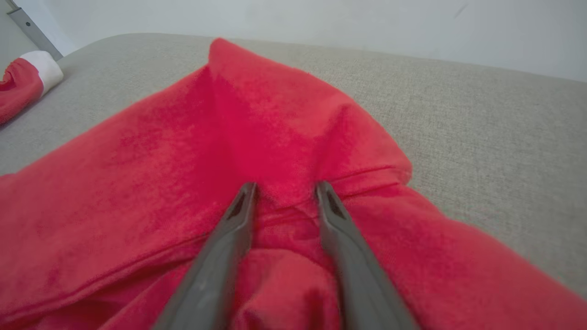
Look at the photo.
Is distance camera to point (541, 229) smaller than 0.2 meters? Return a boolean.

true

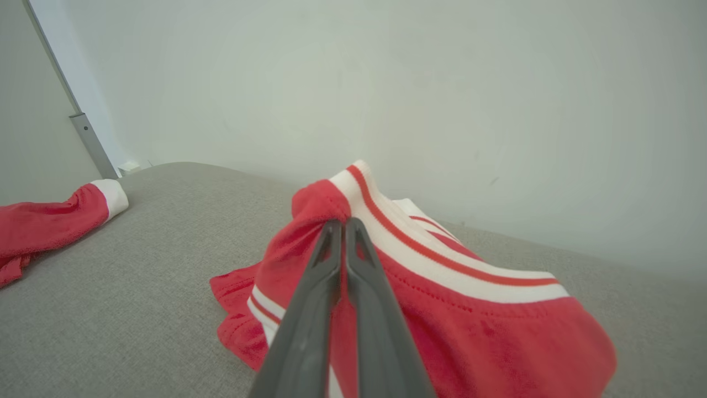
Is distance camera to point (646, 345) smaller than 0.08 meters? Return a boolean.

false

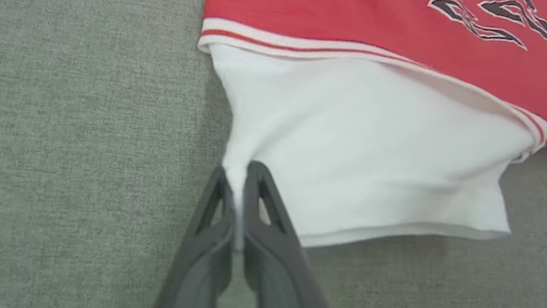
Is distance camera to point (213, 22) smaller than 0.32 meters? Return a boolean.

true

